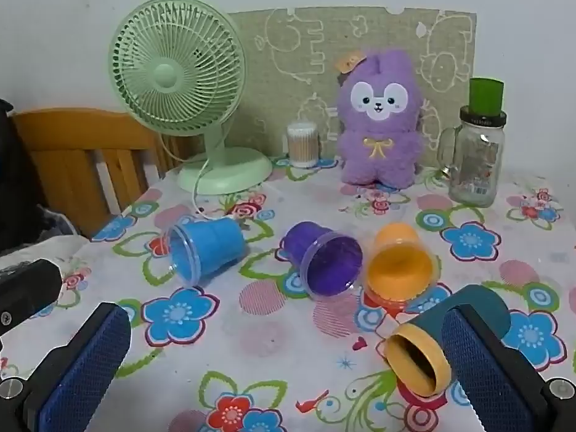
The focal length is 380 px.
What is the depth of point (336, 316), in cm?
36.8
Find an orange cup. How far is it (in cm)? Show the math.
Position in the image: (402, 268)
Endpoints: (366, 284), (424, 245)
Span in pixels = √((424 − 366)² + (284 − 245)²) = 70 px
Physical span ≈ 7.1 cm
Depth = focal length × physical span ÷ span in pixels = 380 × 7.1 ÷ 70 = 38.5 cm
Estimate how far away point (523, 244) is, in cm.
43.3
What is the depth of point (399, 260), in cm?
37.6
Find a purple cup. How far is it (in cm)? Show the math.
Position in the image: (323, 279)
Endpoints: (308, 221), (344, 291)
Span in pixels = √((344 − 308)² + (291 − 221)²) = 79 px
Physical span ≈ 8.6 cm
Depth = focal length × physical span ÷ span in pixels = 380 × 8.6 ÷ 79 = 41.4 cm
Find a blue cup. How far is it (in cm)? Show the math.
Position in the image: (203, 249)
Endpoints: (194, 221), (219, 272)
Span in pixels = √((219 − 194)² + (272 − 221)²) = 57 px
Physical span ≈ 6.5 cm
Depth = focal length × physical span ÷ span in pixels = 380 × 6.5 ÷ 57 = 43.3 cm
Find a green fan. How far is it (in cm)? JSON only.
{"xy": [176, 54], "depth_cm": 48.3}
